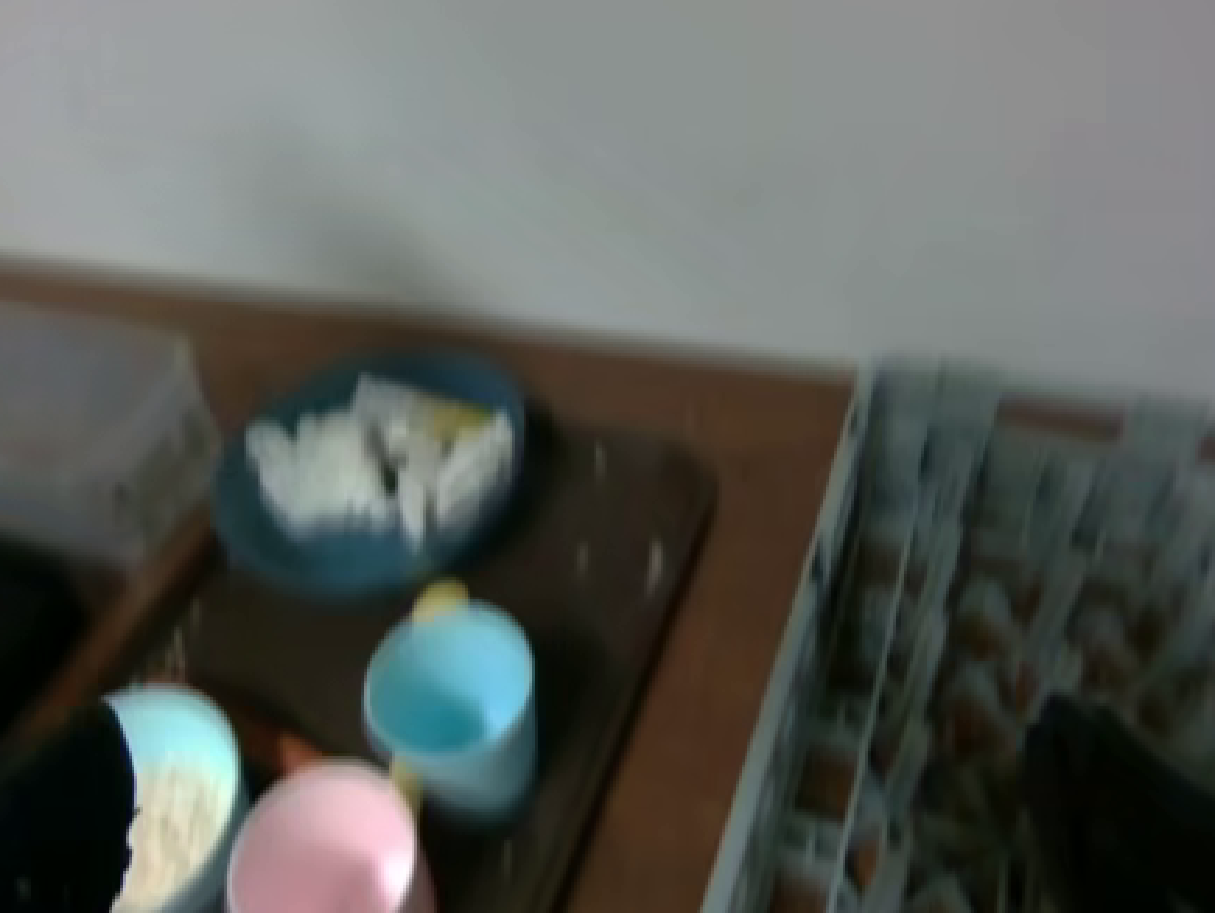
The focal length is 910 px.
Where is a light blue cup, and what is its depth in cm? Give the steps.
Pixel: (446, 684)
Endpoints: (450, 606), (450, 810)
Apparent size = 810 - 606 = 204 px
True size ≈ 9.7 cm
Distance = focal length * true size / apparent size = 910 * 9.7 / 204 = 43.3 cm
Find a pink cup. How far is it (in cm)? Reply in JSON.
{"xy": [328, 880], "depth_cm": 41.2}
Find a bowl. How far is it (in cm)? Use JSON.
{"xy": [328, 564], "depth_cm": 56.9}
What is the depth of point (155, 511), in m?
0.59
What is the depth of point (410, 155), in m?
0.64
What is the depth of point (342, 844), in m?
0.41
